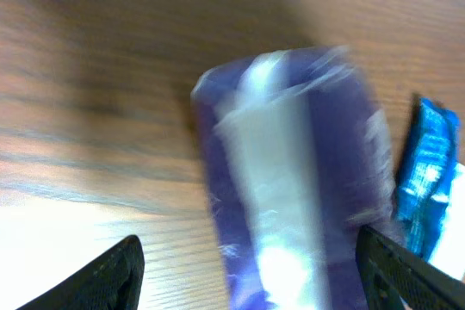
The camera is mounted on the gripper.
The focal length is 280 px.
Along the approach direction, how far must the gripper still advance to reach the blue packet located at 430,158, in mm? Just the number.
152
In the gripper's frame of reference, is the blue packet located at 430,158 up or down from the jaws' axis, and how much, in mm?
36 down
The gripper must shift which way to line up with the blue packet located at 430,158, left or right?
right
